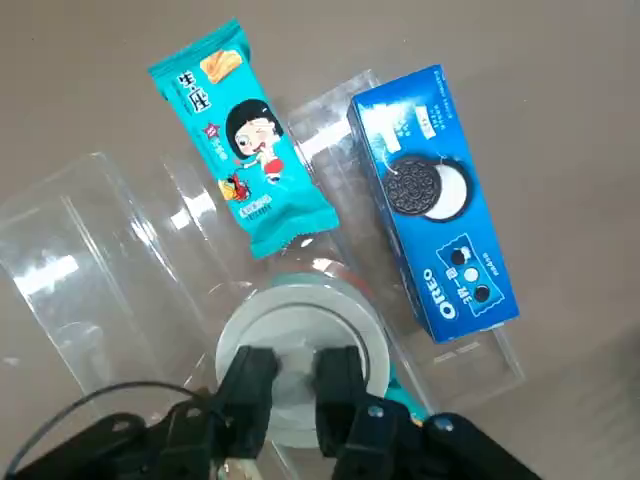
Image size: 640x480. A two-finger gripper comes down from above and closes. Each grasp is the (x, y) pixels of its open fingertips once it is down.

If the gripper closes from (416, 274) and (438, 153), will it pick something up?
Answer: No

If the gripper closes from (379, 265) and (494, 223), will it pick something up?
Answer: Yes

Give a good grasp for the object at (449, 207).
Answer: [[368, 231], [486, 197]]

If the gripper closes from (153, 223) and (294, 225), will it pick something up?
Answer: No

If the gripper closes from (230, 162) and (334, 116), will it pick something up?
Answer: No

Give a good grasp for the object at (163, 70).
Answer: [[203, 177], [303, 124]]

